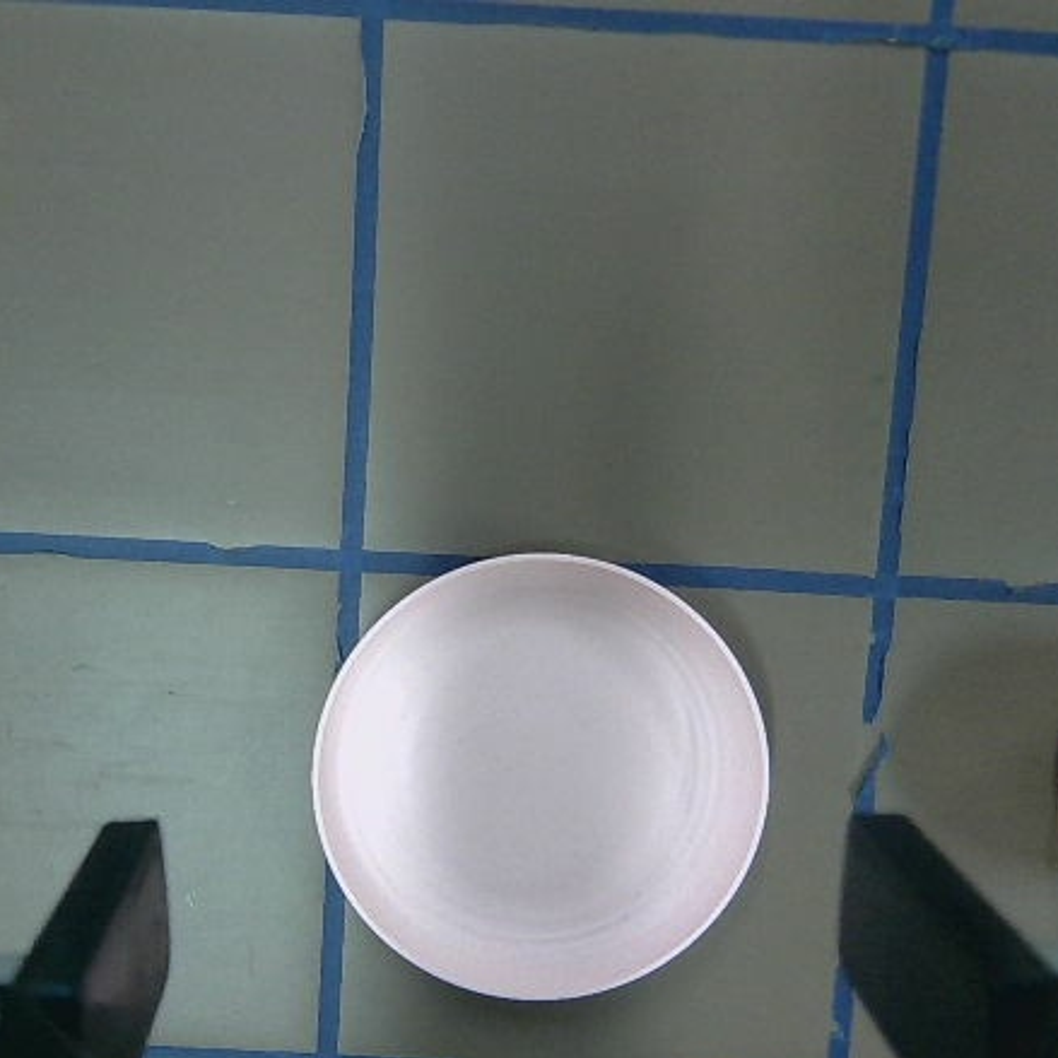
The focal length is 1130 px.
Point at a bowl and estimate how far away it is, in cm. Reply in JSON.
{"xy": [541, 753], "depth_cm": 50.8}
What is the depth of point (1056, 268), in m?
0.490
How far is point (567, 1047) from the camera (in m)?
0.529
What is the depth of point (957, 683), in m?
0.511
